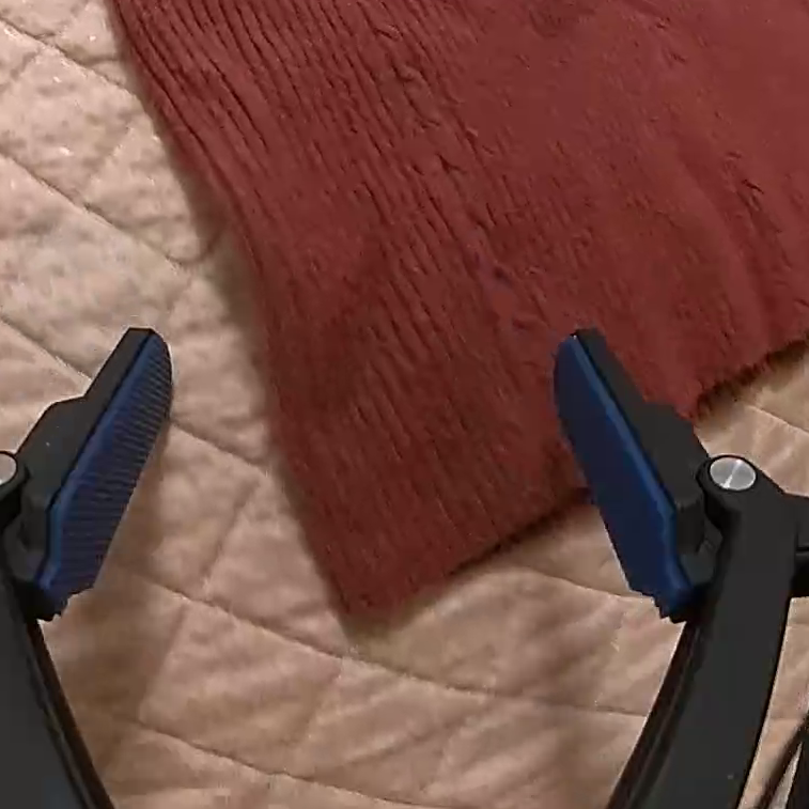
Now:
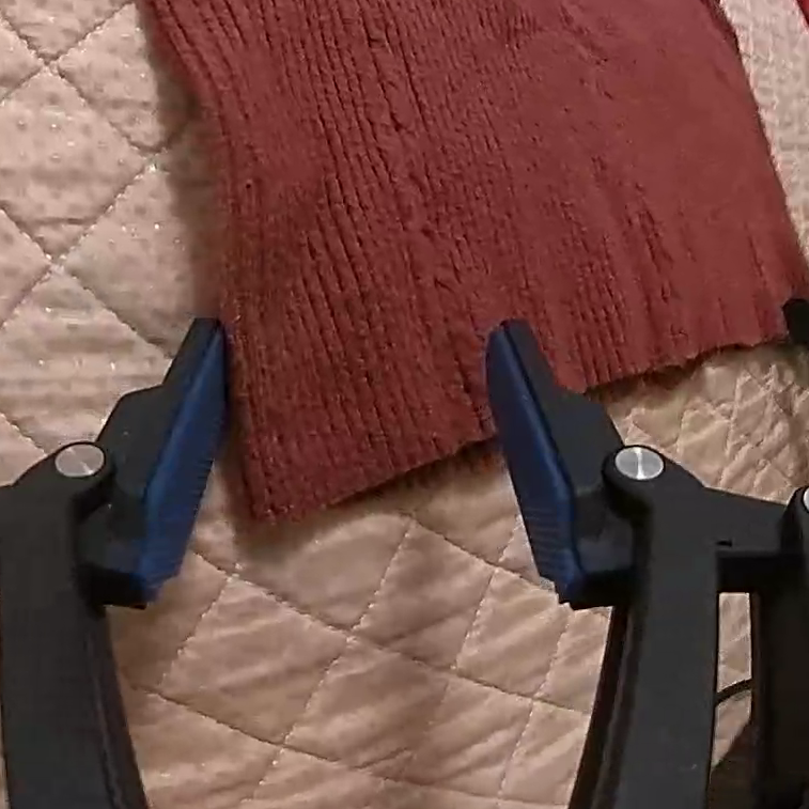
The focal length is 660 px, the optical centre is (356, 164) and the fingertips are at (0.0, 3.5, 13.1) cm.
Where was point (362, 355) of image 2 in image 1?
[445, 428]
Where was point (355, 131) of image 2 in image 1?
[403, 188]
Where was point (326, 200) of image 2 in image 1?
[383, 273]
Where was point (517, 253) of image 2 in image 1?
[605, 270]
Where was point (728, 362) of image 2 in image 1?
out of view
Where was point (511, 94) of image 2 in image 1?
[568, 93]
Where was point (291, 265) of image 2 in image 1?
[354, 358]
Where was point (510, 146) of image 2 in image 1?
[578, 152]
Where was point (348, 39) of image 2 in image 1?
[378, 86]
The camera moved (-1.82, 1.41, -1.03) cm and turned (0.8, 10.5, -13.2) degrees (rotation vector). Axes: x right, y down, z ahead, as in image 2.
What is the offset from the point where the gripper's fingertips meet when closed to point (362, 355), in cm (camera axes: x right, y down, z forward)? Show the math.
Match in image 1: (445, 428)
Lens distortion: large, but it has little effect on this depth
With the camera's turn undone = (445, 428) rotated by (-0.8, -10.5, 13.2) degrees = (261, 438)
Parallax in x = 261 - 362 = -101 px
Pixels from centre = 261 - 356 = -95 px
Depth = (focal length × move right - pixels from centre × move ahead) / parallax = (660 × (-1.82) - (-95) × (-1.03)) / (-101) = (-1201.2 - 97.85) / (-101) = -1299.05 / (-101) = 12.9 cm
Right of the camera ≈ 0.1 cm
Down from the camera ≈ 3.9 cm
From the fingertips = (right, down, depth) - fingertips = (0.1, 3.9, 12.9) - (0.0, 3.5, 13.1) = (0.1, 0.4, -0.2) cm
Between the fingers? yes
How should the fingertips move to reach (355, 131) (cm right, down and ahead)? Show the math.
Match in image 1: (403, 188)
Lens distortion: small
With the camera's turn undone = (403, 188) rotated by (-0.8, -10.5, 13.2) degrees = (275, 194)
Parallax in x = 275 - 355 = -80 px
Pixels from centre = 275 - 356 = -81 px
Depth = (focal length × move right - pixels from centre × move ahead) / parallax = (660 × (-1.82) - (-81) × (-1.03)) / (-80) = (-1201.2 - 83.43) / (-80) = -1284.63 / (-80) = 16.1 cm
Right of the camera = (x - centre x) × depth / focal length = (355 - 356) × 16.1 / 660 = 0.0 cm
Down from the camera = (y - centre y) × depth / focal length = (131 - 164) × 16.1 / 660 = -0.8 cm
From the fingertips = (right, down, depth) - fingertips = (0.0, -0.8, 16.1) - (0.0, 3.5, 13.1) = (0.0, -4.3, 3.0) cm
Between the fingers? no
